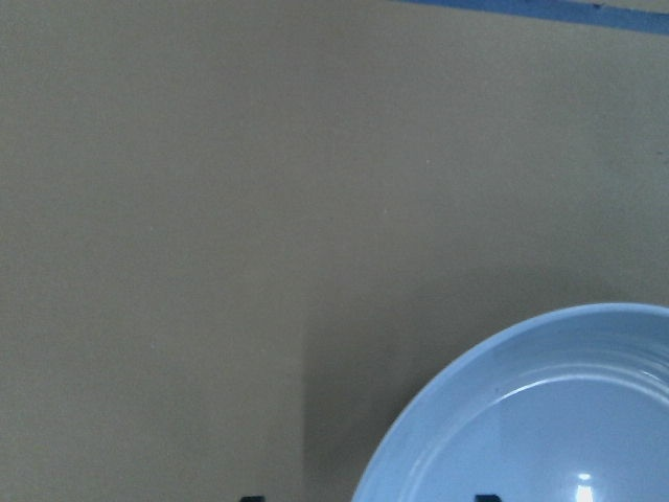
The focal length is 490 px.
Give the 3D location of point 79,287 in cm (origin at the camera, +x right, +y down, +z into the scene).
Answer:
(-8.8, 1.2, 16.9)

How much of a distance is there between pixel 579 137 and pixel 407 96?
73 millimetres

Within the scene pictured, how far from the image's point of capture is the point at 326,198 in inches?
7.18

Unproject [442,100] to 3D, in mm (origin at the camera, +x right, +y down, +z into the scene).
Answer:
(42, -60, 192)

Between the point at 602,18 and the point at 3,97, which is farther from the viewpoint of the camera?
the point at 602,18

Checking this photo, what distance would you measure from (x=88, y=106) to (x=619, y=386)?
0.220 m

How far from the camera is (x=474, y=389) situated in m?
0.171

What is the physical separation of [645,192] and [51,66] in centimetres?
23.5

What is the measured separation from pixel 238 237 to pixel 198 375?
51 millimetres

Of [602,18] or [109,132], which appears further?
[602,18]

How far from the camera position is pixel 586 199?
0.196 metres

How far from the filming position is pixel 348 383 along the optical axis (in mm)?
178

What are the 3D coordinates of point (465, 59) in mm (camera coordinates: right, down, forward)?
(52, -78, 195)

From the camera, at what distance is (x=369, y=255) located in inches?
7.19

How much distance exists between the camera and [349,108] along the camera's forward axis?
7.34 inches

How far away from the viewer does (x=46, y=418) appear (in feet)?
0.538

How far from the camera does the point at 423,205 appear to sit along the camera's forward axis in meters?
0.187

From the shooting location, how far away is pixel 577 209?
19.5 cm

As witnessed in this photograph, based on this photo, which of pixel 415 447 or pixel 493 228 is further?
pixel 493 228

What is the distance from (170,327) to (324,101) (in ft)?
0.330

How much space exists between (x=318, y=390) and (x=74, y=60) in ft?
0.486
